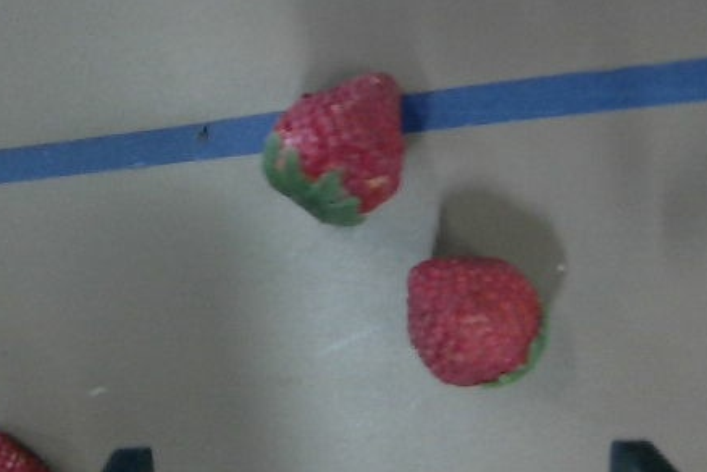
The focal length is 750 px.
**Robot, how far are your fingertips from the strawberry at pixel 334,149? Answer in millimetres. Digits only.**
68

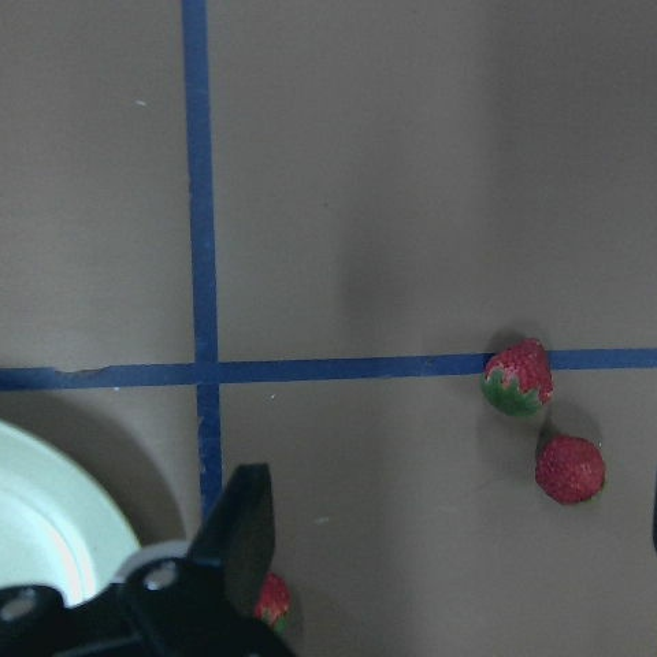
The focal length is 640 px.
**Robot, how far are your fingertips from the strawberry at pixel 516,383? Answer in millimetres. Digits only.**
127

